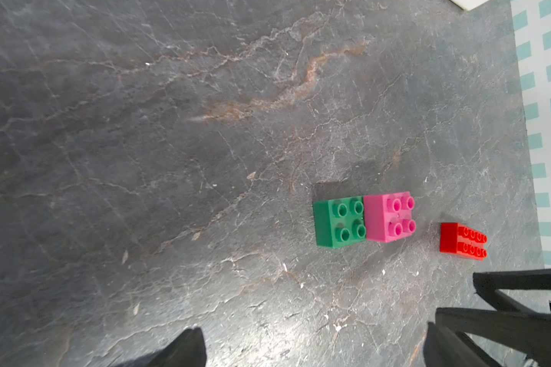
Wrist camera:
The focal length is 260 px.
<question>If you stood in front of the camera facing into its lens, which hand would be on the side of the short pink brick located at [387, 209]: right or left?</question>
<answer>left</answer>
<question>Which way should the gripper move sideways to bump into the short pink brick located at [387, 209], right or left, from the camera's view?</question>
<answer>right</answer>
